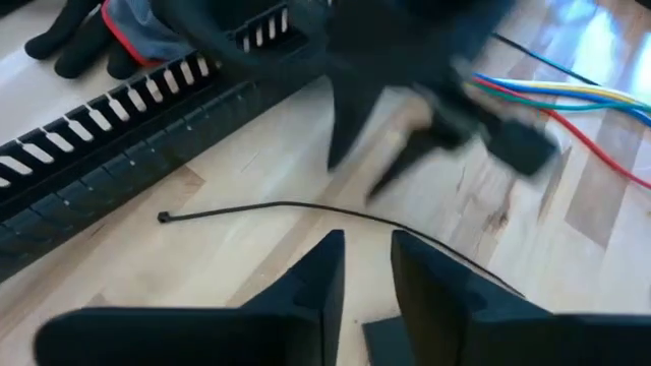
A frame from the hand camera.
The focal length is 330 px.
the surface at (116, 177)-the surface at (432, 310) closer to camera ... surface at (432, 310)
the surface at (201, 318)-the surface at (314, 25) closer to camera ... surface at (201, 318)
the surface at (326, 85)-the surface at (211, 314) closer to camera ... surface at (211, 314)
